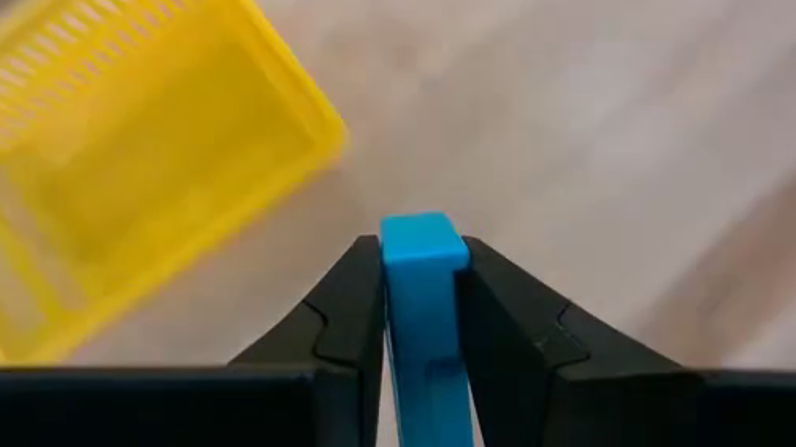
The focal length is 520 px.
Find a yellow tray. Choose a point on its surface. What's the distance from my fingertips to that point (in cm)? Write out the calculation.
Where the fingertips would meet: pixel (417, 270), depth ≈ 11.0 cm
Yellow tray: pixel (97, 143), depth ≈ 23.7 cm
Forward = object depth - fingertip depth = 23.7 - 11.0 = 12.7 cm
Right of the fingertips ≈ -13.7 cm
Down from the fingertips ≈ -3.6 cm
Total distance = sqrt(forward^2 + right^2 + down^2) = sqrt(12.7^2 + (-13.7)^2 + (-3.6)^2) = 19.0 cm
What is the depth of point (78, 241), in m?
0.235
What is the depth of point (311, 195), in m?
0.232
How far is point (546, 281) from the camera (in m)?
0.226
